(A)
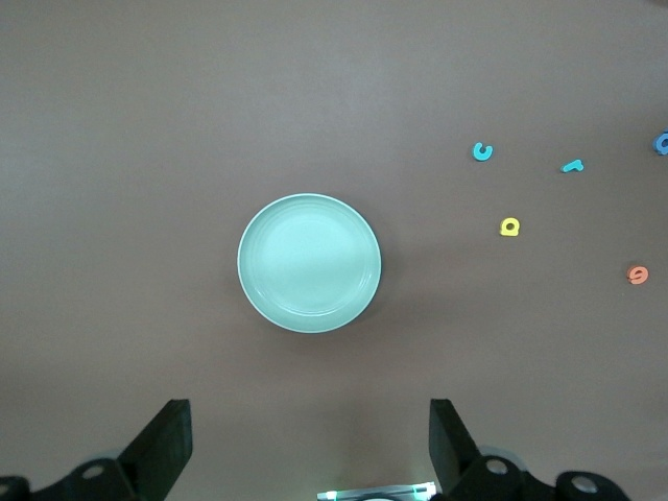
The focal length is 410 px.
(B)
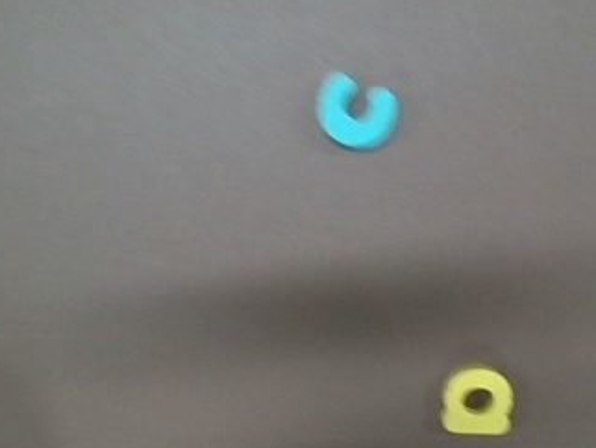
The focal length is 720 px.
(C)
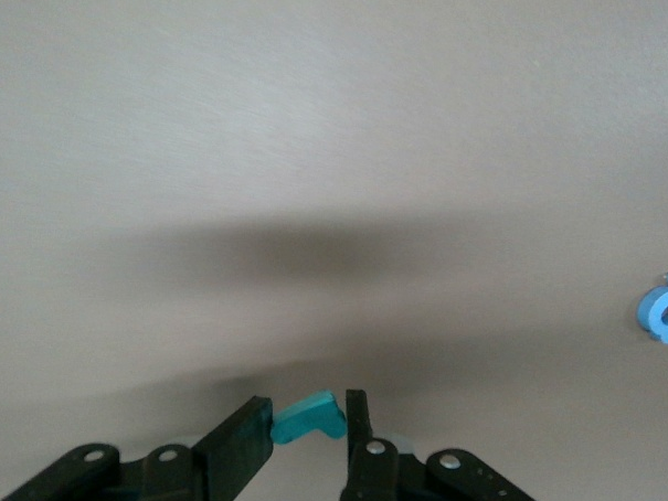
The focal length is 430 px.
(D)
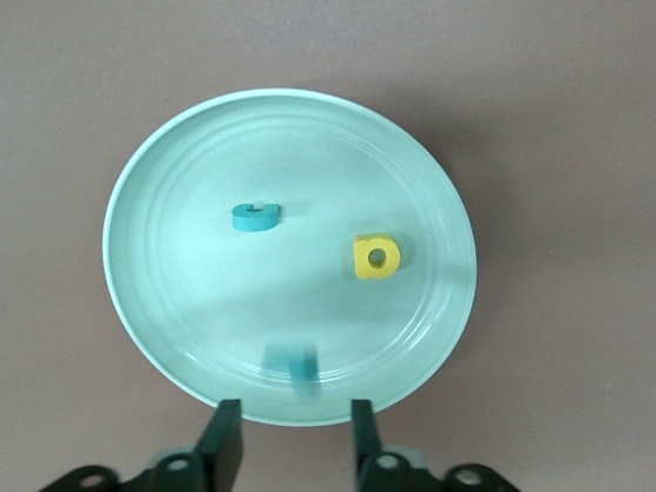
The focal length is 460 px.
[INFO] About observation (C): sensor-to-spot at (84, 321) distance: 183 mm.
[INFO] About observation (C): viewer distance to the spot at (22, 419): 187 mm.
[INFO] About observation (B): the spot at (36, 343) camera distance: 264 mm.
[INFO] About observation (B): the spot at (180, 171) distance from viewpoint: 256 mm.
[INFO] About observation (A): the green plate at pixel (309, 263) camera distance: 578 mm.
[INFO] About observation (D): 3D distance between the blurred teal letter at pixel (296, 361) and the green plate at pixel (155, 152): 147 mm.
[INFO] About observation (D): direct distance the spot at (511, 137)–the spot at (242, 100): 136 mm.
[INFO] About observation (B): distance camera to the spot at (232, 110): 254 mm.
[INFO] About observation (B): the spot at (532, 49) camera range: 247 mm.
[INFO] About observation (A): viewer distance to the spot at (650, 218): 557 mm.
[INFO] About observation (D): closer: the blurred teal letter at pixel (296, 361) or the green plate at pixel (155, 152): The green plate.
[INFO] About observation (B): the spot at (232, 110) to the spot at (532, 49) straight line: 104 mm.
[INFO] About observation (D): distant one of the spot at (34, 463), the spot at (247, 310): The spot at (34, 463).
